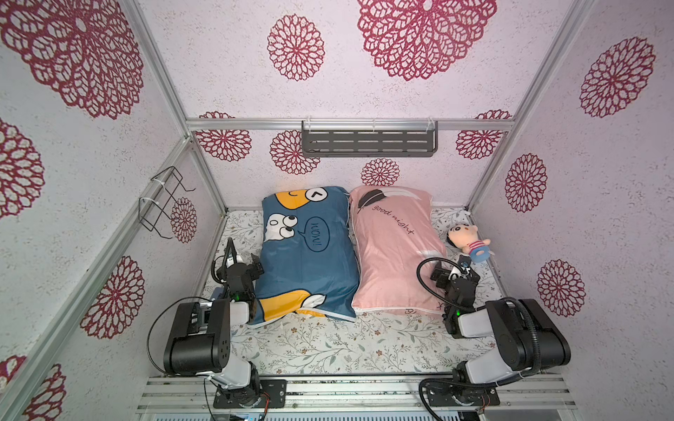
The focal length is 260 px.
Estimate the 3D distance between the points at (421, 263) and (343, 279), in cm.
27.0
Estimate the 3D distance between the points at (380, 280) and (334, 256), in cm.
20.7
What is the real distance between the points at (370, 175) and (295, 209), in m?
0.361
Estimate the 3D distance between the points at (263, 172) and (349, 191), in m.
0.395
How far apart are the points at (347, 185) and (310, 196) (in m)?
0.182
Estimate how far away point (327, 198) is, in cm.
115.0
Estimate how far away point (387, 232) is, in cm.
96.0
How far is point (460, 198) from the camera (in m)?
1.249
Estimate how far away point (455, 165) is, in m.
1.115
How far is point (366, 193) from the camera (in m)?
1.129
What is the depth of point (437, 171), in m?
1.136
